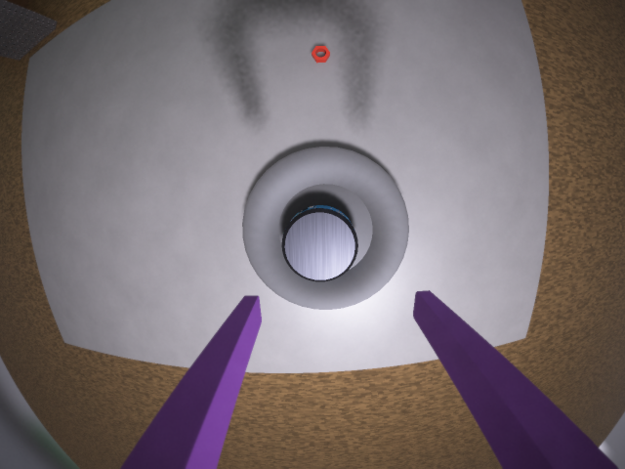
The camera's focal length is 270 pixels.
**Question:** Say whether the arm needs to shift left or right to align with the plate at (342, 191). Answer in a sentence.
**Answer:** Compared with the jaws, the plate at (342, 191) is off to the right.

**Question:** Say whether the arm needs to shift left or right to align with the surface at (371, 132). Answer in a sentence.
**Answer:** Compared with the jaws, the surface at (371, 132) is off to the right.

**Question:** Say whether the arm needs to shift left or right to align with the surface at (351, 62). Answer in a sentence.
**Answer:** Compared with the jaws, the surface at (351, 62) is off to the right.

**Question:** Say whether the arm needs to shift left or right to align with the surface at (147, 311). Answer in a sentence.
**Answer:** Compared with the jaws, the surface at (147, 311) is off to the left.

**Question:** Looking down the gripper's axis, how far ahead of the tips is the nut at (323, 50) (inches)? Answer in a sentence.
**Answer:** Ignoring sideways offset, the nut at (323, 50) is ahead of the fingertips along the tool axis by 7.8 inches.

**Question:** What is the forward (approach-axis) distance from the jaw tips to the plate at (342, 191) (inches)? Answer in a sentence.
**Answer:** Along the tool axis, the plate at (342, 191) sits beyond the tool tip by 7.8 inches.

